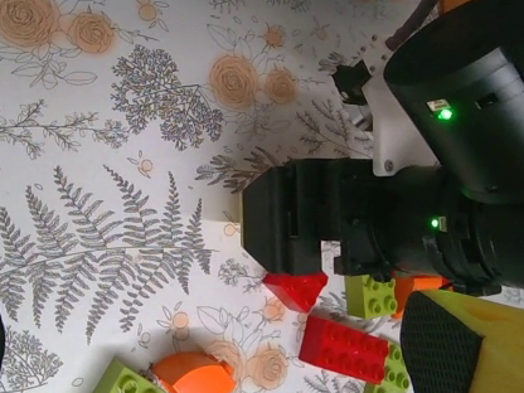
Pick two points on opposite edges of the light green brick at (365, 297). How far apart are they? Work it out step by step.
Actual size ≈ 3.5 cm
Edges: (345, 297), (393, 297)
Size in pixels = 393 − 345 = 48 px
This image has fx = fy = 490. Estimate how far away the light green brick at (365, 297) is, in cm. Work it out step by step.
Distance = focal length × actual size ÷ size in pixels = 490 × 3.5 ÷ 48 = 35.7 cm
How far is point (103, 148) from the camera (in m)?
0.301
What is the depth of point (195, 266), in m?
0.318
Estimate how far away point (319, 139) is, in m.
0.381
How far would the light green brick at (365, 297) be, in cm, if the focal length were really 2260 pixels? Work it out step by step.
Distance = focal length × actual size ÷ size in pixels = 2260 × 3.5 ÷ 48 = 164.8 cm
